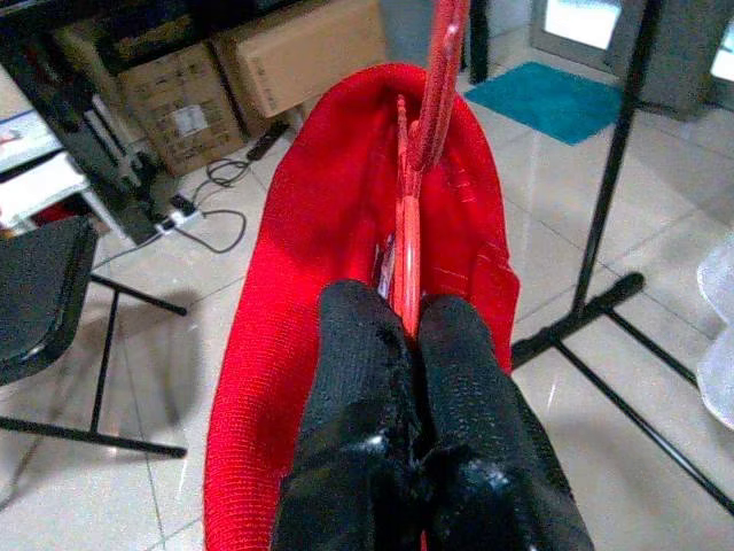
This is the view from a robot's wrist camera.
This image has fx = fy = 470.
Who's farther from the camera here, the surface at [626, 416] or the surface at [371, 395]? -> The surface at [626, 416]
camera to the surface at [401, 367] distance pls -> Approx. 6.6 centimetres
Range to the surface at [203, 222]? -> Approx. 140.1 centimetres
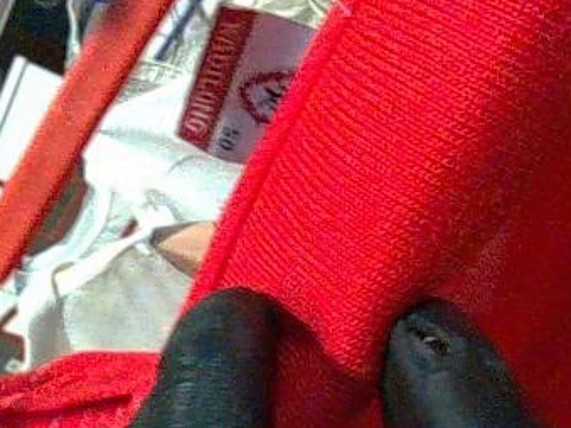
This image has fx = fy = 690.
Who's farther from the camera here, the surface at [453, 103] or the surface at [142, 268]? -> The surface at [142, 268]
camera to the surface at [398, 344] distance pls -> Approx. 8.0 centimetres
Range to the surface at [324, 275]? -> Approx. 8.7 centimetres
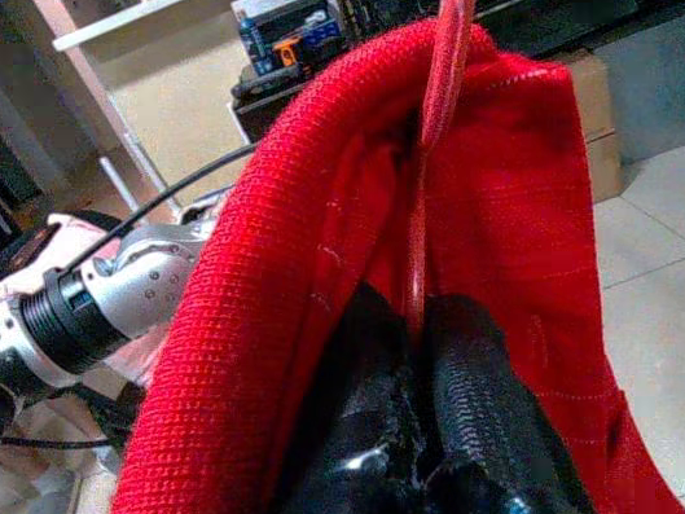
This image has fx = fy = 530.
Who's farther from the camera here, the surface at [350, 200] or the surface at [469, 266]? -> The surface at [469, 266]
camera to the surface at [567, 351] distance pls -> Approx. 12.2 centimetres
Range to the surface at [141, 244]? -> Approx. 30.8 centimetres
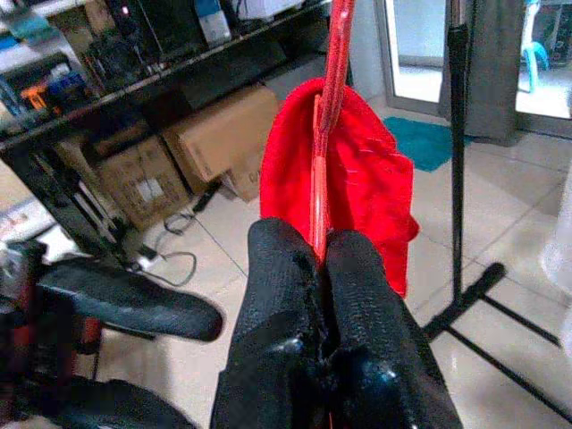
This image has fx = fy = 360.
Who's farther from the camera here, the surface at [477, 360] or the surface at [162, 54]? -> The surface at [162, 54]
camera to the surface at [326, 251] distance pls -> Approx. 8.2 centimetres
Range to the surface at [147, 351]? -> Approx. 109.9 centimetres
